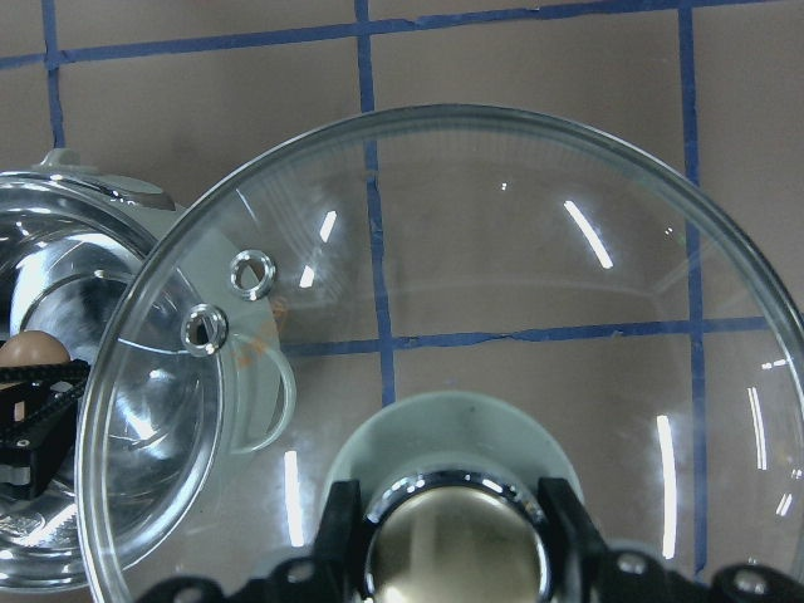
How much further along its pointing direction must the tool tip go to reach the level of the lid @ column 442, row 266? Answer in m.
around 0.289m
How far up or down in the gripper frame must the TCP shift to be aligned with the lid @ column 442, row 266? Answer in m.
up 0.052m
